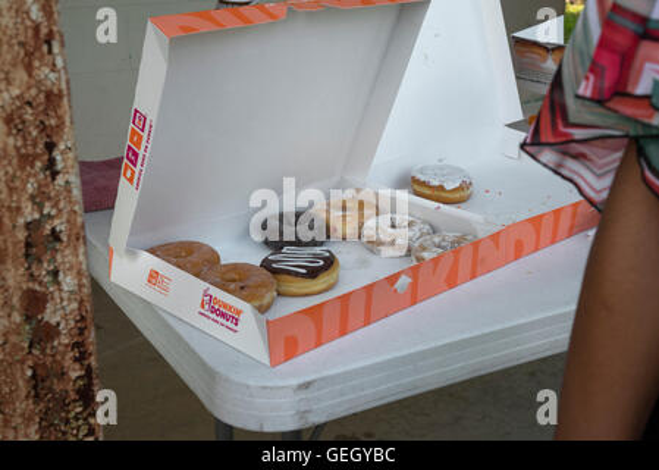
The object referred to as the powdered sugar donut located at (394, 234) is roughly 0.1 m long.
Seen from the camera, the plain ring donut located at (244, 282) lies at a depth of 1.3 m.
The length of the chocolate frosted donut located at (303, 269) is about 0.1 m.
